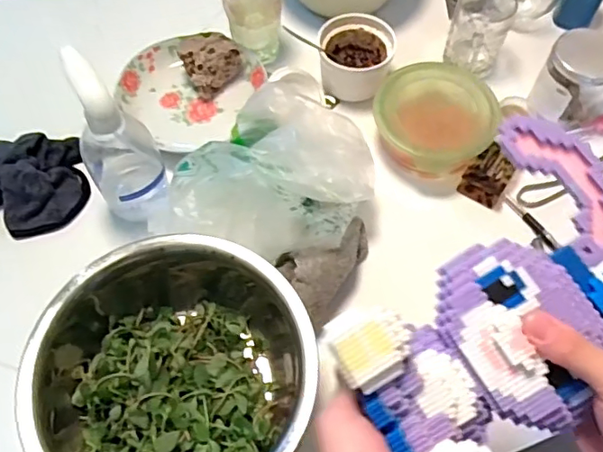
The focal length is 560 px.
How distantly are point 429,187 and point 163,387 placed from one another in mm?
384

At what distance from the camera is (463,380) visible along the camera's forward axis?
1.080 feet

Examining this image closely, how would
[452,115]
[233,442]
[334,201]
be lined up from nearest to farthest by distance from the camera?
[233,442]
[334,201]
[452,115]

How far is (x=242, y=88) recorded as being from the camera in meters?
0.743

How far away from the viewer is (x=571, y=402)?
32.1cm

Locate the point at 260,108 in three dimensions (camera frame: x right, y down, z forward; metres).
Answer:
(-0.049, -0.141, 0.666)

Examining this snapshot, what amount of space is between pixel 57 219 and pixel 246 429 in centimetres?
33.6

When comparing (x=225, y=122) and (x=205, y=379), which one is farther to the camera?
(x=225, y=122)

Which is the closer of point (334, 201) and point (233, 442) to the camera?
point (233, 442)

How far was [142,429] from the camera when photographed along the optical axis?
500mm

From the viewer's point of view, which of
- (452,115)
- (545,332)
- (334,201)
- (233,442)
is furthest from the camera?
(452,115)

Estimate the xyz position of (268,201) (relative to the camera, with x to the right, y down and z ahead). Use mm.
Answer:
(-33, -25, 551)

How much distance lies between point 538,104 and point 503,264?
452mm

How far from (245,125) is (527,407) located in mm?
449

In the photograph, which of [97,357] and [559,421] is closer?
[559,421]

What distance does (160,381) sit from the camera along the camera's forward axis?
52.0cm

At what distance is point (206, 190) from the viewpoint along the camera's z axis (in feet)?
1.827

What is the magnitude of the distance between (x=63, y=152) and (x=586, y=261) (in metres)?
0.600

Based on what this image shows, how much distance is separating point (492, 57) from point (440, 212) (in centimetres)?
24.8

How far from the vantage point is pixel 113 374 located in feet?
1.712

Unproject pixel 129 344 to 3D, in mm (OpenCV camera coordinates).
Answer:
(-165, 114, 534)

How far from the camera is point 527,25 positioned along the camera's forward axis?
2.675 feet

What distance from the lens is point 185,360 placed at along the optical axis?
54.2cm
